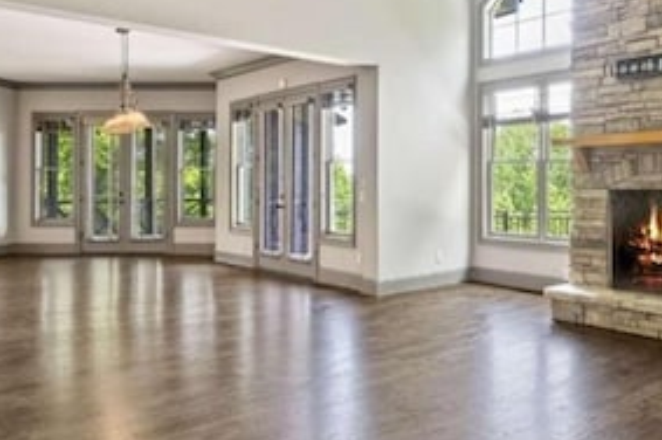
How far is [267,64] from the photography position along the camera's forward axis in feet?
30.1

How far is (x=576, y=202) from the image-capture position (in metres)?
5.69

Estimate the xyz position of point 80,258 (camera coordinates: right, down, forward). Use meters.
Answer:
(-3.86, 0.55, 11.53)

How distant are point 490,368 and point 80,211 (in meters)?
9.42

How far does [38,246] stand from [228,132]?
4.12m

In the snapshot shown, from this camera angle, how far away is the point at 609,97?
531cm

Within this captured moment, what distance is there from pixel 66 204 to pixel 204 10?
750 cm

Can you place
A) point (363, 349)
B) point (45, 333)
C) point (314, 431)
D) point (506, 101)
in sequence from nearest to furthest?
point (314, 431) < point (363, 349) < point (45, 333) < point (506, 101)

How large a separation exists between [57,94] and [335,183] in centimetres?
642

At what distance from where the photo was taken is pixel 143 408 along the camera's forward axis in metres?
3.94

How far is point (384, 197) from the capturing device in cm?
708

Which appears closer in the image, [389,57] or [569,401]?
[569,401]

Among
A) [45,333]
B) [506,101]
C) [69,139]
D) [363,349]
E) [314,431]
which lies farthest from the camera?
[69,139]

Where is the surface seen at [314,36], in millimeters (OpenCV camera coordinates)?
(-127, -1816, 6417)

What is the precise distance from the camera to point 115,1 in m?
5.27

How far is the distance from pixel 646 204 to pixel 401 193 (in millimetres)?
2679

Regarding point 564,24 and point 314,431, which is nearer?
point 314,431

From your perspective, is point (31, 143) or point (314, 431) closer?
point (314, 431)

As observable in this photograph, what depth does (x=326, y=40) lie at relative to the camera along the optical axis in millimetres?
6504

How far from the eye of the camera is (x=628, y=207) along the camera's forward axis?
5.53 m

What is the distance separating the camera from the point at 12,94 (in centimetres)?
1213

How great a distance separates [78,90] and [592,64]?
929cm

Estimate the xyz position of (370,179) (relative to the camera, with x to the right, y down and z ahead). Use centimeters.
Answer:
(47, -46, 713)
